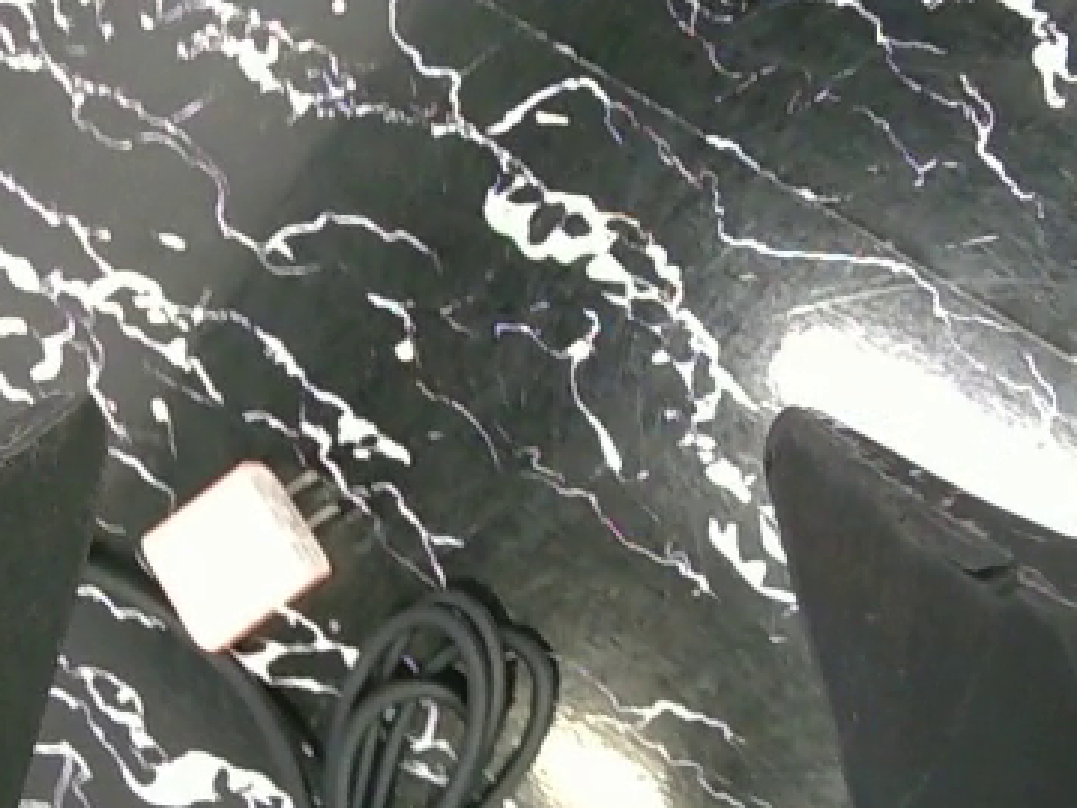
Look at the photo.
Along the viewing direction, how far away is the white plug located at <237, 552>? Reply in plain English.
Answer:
Looking through the camera, the white plug located at <237, 552> is about 36.1 centimetres away.
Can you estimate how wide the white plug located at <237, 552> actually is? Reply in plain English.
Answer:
The real-world width of the white plug located at <237, 552> is close to 4.7 centimetres.
